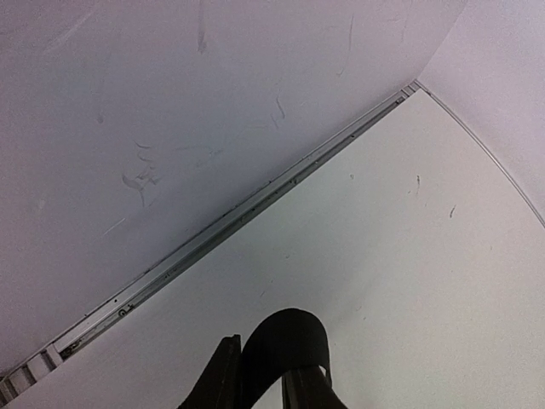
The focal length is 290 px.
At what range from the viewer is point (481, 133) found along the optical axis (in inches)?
16.16

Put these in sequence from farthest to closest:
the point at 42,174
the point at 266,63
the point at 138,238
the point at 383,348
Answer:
the point at 383,348 → the point at 138,238 → the point at 266,63 → the point at 42,174

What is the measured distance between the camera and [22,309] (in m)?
0.132

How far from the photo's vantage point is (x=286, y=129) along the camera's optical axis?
0.227 m

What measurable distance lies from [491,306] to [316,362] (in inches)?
13.28

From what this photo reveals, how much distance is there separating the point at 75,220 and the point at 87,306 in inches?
4.75

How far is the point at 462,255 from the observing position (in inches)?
11.43

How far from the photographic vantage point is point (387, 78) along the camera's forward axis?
12.40 inches

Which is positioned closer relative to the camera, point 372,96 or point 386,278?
point 386,278

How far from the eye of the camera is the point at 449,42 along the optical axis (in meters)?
0.362

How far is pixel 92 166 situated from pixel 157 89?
43mm

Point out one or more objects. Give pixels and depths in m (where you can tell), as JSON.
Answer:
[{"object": "metal strip", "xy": [255, 209], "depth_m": 0.272}, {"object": "ribbon", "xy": [285, 336]}]

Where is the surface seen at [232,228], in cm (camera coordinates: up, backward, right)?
(-2.7, -26.0, -2.9)

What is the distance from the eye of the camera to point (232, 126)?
6.67 inches

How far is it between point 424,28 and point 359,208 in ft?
0.753

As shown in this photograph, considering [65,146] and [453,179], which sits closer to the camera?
[65,146]

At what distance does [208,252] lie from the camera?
24.5 centimetres

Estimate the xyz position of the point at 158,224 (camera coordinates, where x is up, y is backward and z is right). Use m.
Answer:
(-0.018, -0.194, -0.075)
